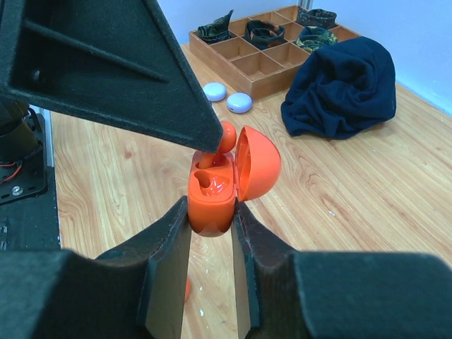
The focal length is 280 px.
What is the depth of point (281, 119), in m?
0.521
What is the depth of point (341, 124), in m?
0.466
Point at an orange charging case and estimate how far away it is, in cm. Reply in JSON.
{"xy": [212, 200], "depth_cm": 10.9}
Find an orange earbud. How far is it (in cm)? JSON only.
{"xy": [228, 135], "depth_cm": 12.7}
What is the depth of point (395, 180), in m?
0.426
